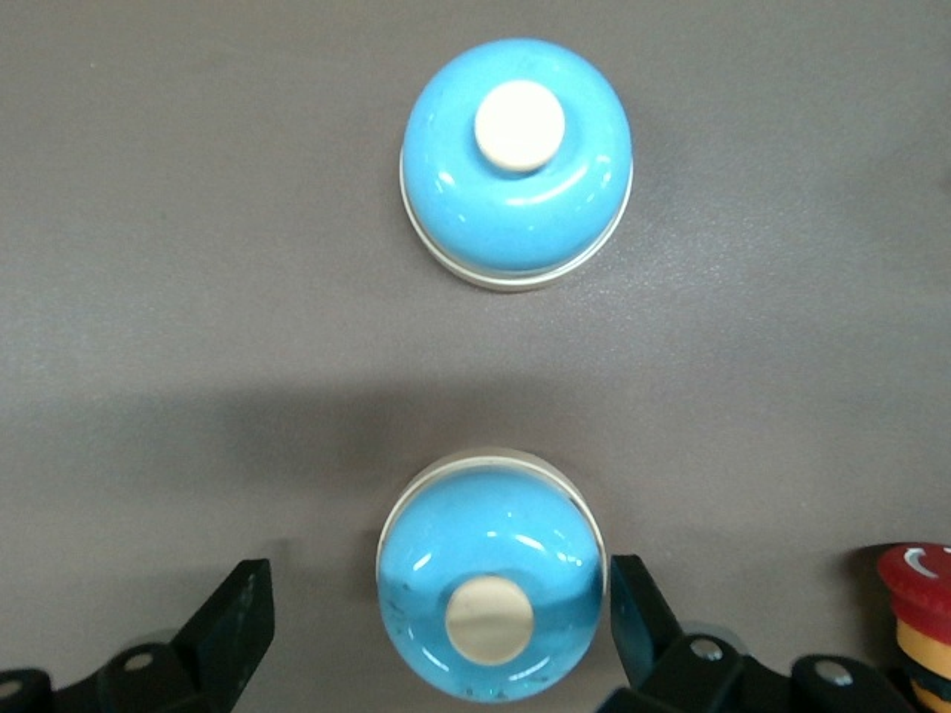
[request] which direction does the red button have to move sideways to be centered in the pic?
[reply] left
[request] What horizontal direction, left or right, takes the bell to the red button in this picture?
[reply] right
